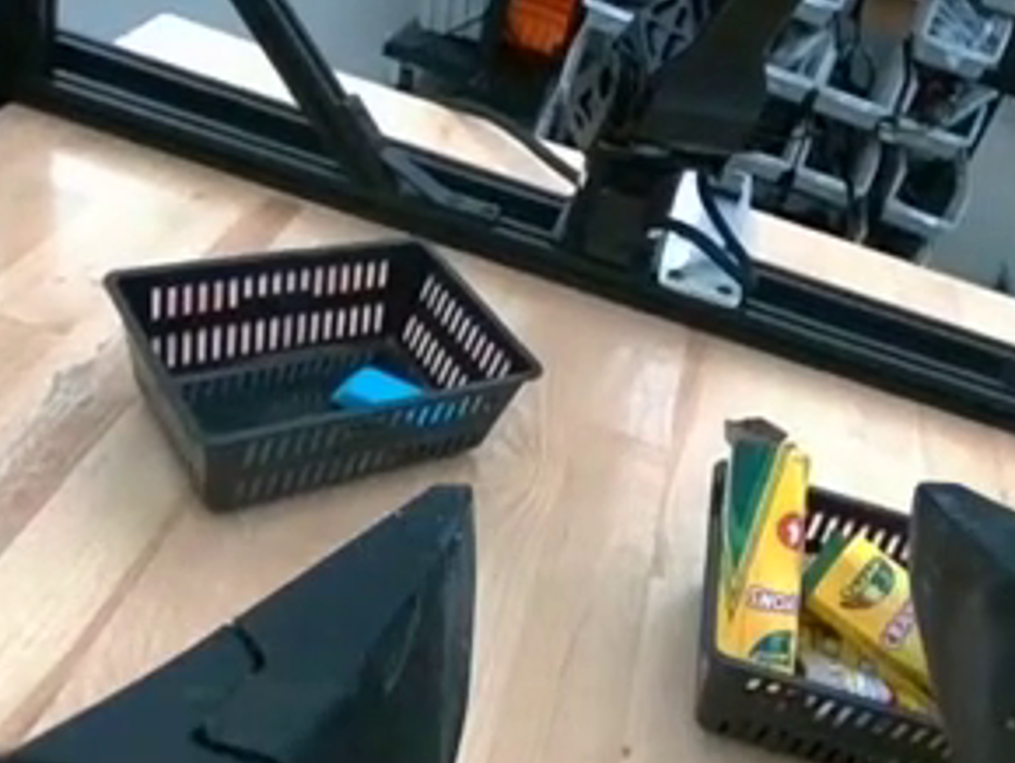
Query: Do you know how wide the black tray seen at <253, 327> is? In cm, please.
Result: 15.4 cm
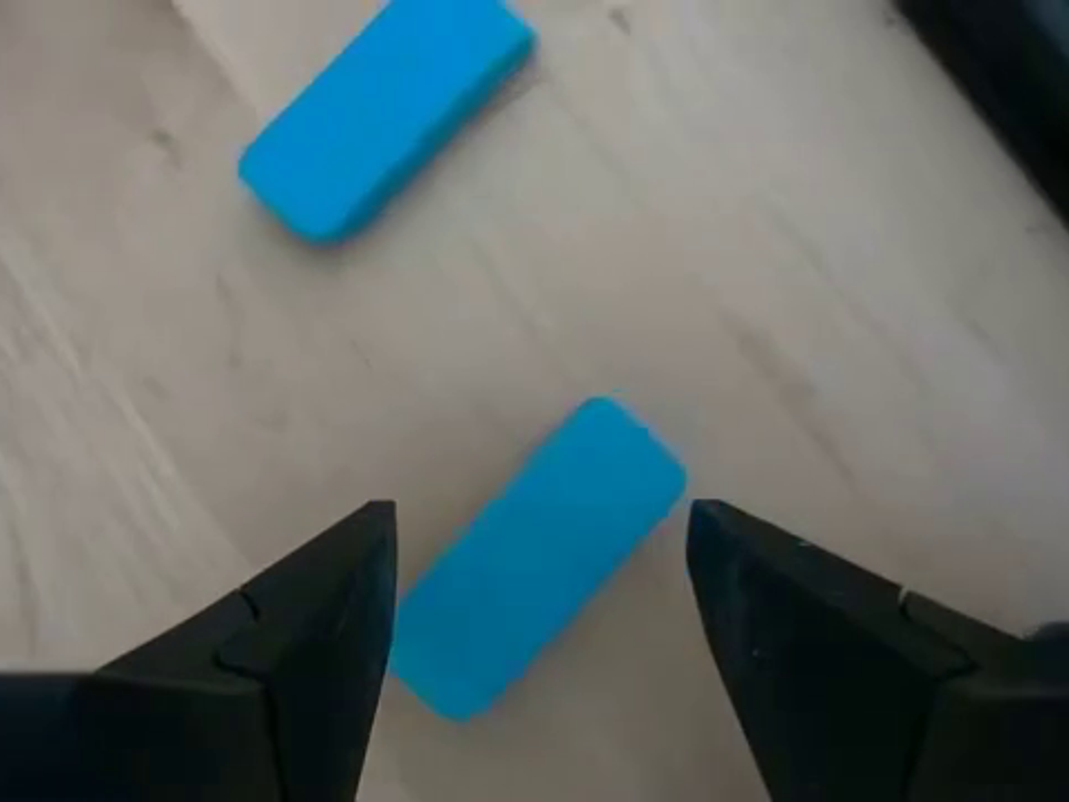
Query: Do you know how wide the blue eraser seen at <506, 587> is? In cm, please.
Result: 2.2 cm
